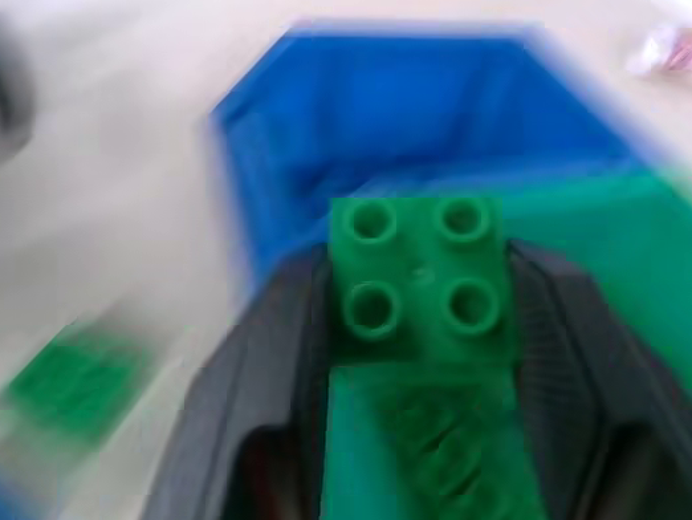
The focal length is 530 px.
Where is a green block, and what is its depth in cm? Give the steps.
Location: (418, 261)
Endpoints: (421, 197), (424, 359)
Apparent size = sqrt((424 - 421)**2 + (359 - 197)**2) = 162 px
Physical size ~ 2.8 cm
Depth = focal length * physical size / apparent size = 530 * 2.8 / 162 = 9.2 cm
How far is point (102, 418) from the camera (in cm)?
18.8
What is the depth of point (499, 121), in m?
0.316
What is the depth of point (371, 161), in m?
0.300
